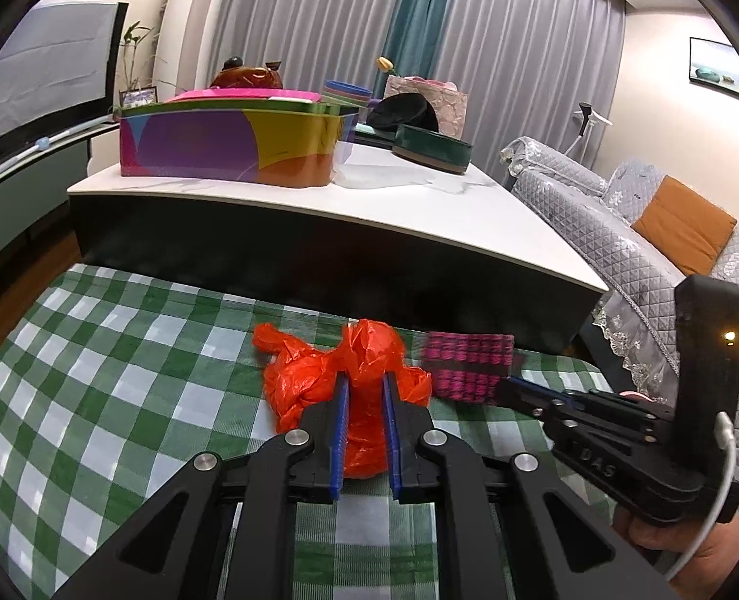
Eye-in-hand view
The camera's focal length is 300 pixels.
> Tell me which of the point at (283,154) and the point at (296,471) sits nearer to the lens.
the point at (296,471)
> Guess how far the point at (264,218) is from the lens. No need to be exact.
8 inches
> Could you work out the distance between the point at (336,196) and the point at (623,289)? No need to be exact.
34 inches
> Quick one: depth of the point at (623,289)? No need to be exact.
25 inches
